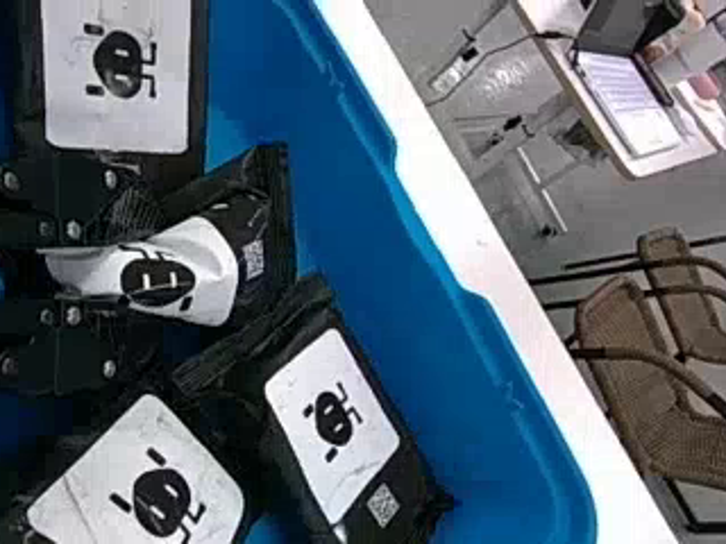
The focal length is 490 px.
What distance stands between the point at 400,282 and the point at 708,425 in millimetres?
1358

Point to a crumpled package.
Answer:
(205, 266)

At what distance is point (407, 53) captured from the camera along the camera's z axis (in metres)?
2.136

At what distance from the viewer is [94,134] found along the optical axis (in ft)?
0.571

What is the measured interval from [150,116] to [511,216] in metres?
2.006

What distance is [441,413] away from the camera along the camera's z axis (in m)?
0.257

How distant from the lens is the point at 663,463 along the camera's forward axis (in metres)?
1.133

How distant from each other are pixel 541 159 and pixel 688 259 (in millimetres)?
1147

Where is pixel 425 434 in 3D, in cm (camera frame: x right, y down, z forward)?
(3.3, 8.6, 26.5)

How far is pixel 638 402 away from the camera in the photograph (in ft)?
4.090

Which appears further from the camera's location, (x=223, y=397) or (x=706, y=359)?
(x=706, y=359)

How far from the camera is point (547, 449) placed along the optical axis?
23.4cm

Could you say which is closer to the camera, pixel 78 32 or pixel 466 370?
pixel 78 32

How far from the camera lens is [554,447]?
0.762 ft

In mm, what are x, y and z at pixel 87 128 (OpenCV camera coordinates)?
(-101, -53, 172)

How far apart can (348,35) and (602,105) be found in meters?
0.704

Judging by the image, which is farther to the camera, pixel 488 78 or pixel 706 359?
pixel 488 78

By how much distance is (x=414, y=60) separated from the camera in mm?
2149
